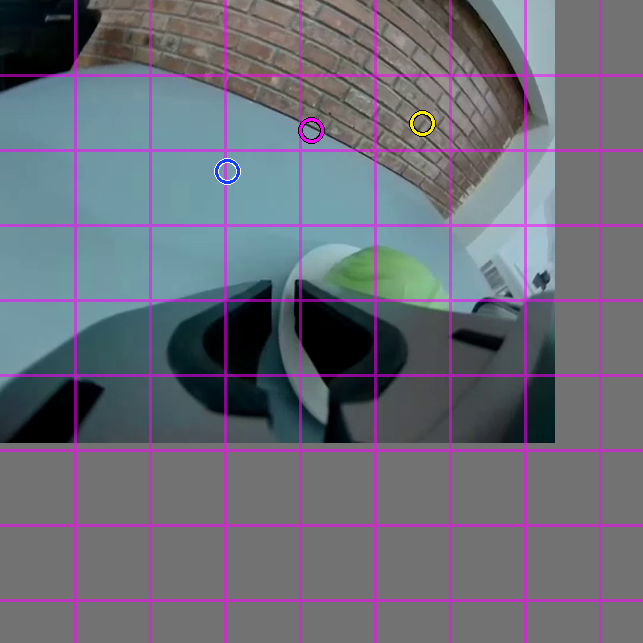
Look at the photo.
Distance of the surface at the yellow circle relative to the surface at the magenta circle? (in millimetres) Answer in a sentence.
Measured in 3D, the distance from the surface at the magenta circle to the surface at the yellow circle is 405 mm.
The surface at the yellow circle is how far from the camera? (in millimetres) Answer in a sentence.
Measured from the camera, the surface at the yellow circle is 447 mm away.
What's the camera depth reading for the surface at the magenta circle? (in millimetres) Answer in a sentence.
Along the camera's viewing axis, the surface at the magenta circle is 477 mm out.
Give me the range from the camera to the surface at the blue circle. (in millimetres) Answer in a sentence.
In this image, the depth of the surface at the blue circle is roughly 203 mm.
